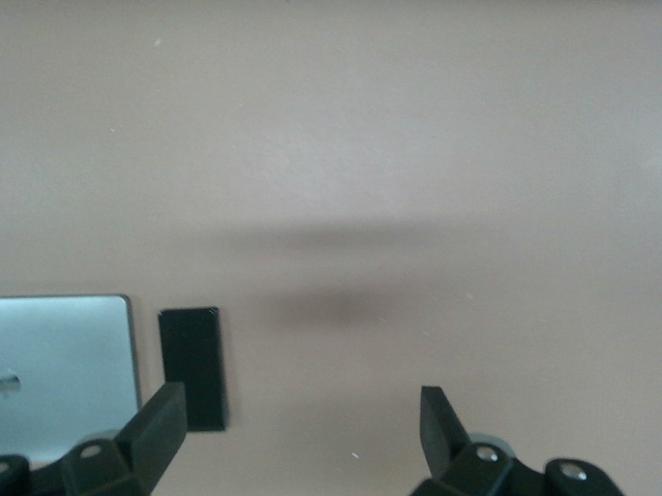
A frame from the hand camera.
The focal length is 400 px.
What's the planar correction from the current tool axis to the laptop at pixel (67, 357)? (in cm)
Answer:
30.8 centimetres left and 10.7 centimetres down.
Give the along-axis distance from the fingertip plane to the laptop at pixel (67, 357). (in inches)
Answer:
12.2 inches.
